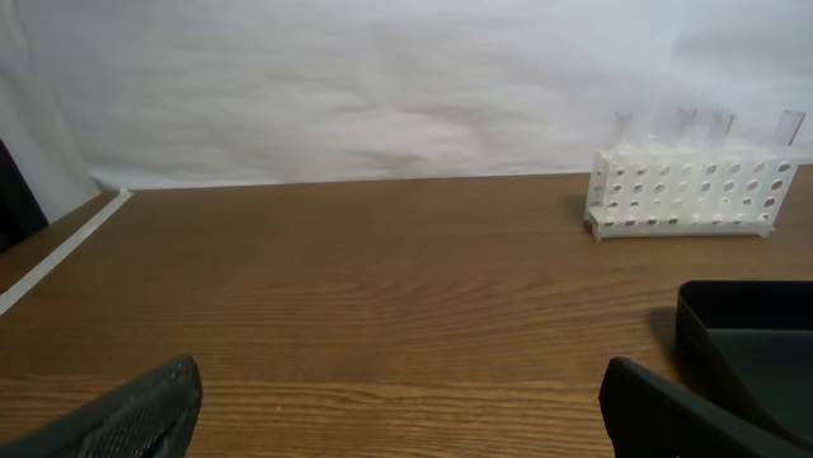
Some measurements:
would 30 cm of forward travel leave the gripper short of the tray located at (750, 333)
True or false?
false
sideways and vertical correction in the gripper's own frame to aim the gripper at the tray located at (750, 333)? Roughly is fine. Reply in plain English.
Move 26 cm to the right and 14 cm down.
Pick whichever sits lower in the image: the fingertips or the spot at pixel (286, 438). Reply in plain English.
The spot at pixel (286, 438) is lower in the image.
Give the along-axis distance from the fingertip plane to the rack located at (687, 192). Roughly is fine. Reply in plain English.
Still 33 cm.
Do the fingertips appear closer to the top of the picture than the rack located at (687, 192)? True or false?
False.
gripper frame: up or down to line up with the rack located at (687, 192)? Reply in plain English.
Move down.
